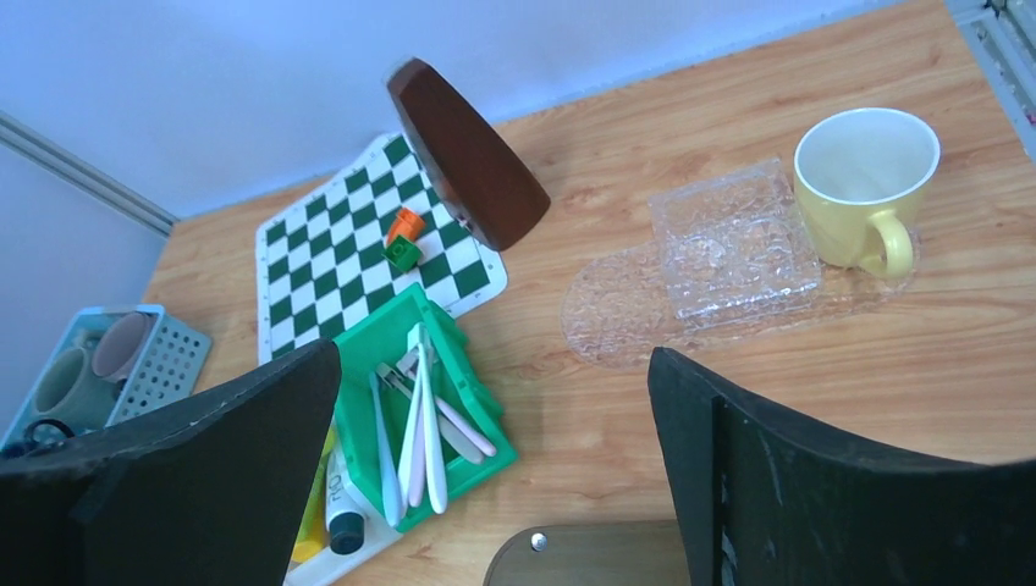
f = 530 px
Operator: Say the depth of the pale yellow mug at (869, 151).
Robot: 37 centimetres
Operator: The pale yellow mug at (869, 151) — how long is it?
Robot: 11 centimetres
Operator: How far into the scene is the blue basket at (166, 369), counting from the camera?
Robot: 65 centimetres
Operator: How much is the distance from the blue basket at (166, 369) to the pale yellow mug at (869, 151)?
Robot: 77 centimetres
